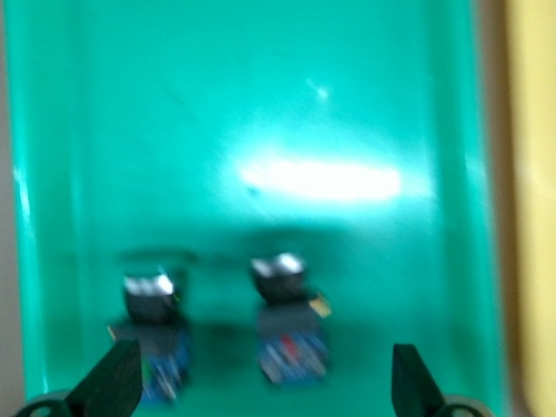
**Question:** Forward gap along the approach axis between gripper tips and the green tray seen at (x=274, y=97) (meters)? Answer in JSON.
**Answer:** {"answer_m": 0.100}

